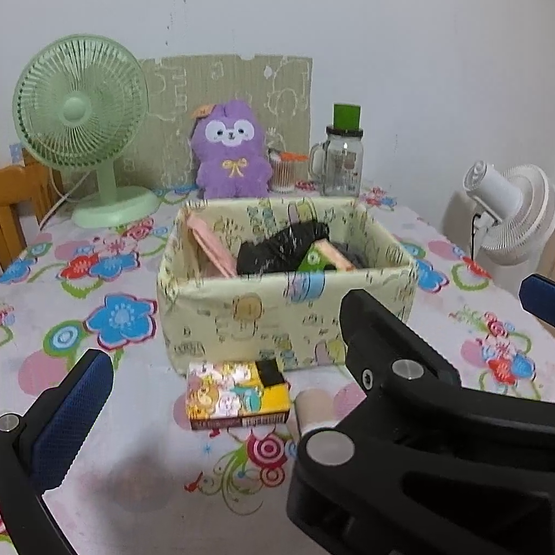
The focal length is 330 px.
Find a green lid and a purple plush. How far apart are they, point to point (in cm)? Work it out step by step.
Green lid: at (347, 117), depth ≈ 55.4 cm
Purple plush: at (229, 152), depth ≈ 57.2 cm
Gap across the image ≈ 22.5 cm
Depth gap = 57.2 − 55.4 = 1.8 cm
Total distance = √(gap across the image² + depth gap²) = √(22.5² + 1.8²) = 22.6 cm
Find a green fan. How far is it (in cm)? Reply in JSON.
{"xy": [82, 128], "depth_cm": 40.9}
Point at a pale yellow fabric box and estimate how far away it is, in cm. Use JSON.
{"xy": [278, 318], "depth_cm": 23.2}
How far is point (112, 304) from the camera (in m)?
0.351
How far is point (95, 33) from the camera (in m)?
0.511
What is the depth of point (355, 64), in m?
0.622
